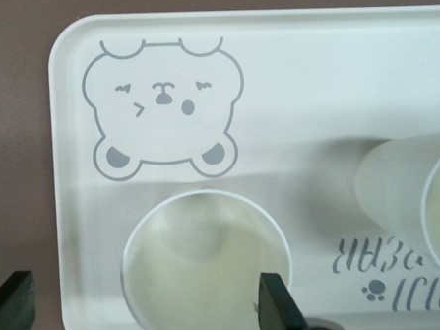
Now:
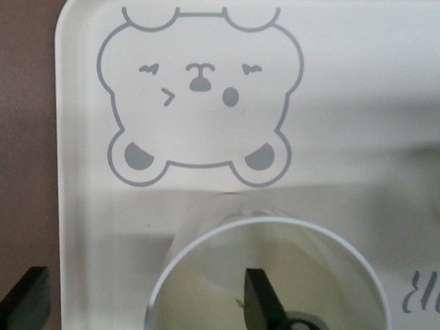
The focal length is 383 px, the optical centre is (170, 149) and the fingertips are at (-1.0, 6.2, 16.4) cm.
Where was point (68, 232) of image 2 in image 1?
[64, 220]
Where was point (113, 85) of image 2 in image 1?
[95, 101]
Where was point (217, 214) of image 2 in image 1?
[179, 199]
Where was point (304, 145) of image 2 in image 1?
[247, 142]
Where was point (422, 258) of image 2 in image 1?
[345, 228]
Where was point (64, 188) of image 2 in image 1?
[59, 185]
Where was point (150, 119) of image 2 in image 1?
[125, 128]
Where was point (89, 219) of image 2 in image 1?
[80, 208]
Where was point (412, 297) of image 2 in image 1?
[340, 260]
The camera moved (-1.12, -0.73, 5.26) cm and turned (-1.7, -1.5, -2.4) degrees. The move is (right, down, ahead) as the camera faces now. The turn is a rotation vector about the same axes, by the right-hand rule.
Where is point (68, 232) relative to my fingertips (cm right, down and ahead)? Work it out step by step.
Same point in image 1: (64, 220)
Lens distortion: small
Without the rotation = (64, 220) rotated by (1.7, 1.5, 2.4) degrees = (73, 204)
Parallax in y = 204 - 232 = -28 px
Pixels from centre = 204 - 149 = 55 px
Depth = (focal length * move down - pixels from centre * move ahead) / parallax = (383 * (-0.73) - 55 * 5.26) / (-28) = (-279.59 - 289.3) / (-28) = -568.89 / (-28) = 20.3 cm
Right of the camera = (x - centre x) * depth / focal length = (68 - 170) * 20.3 / 383 = -5.4 cm
Down from the camera = (y - centre y) * depth / focal length = (232 - 149) * 20.3 / 383 = 4.4 cm
From the fingertips = (right, down, depth) - fingertips = (-5.4, 4.4, 20.3) - (-1.0, 6.2, 16.4) = (-4.4, -1.8, 3.9) cm
Between the fingers? no
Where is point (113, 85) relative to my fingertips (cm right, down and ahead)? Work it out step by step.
Same point in image 1: (95, 101)
Lens distortion: small
Without the rotation = (95, 101) rotated by (1.7, 1.5, 2.4) degrees = (107, 87)
Parallax in x = 107 - 113 = -6 px, too small to triangulate
Depth ~ 19.4 cm
Right of the camera = (x - centre x) * depth / focal length = (113 - 170) * 19.4 / 383 = -2.9 cm
Down from the camera = (y - centre y) * depth / focal length = (85 - 149) * 19.4 / 383 = -3.2 cm
From the fingertips = (right, down, depth) - fingertips = (-2.9, -3.2, 19.4) - (-1.0, 6.2, 16.4) = (-1.9, -9.4, 3.0) cm
Between the fingers? no
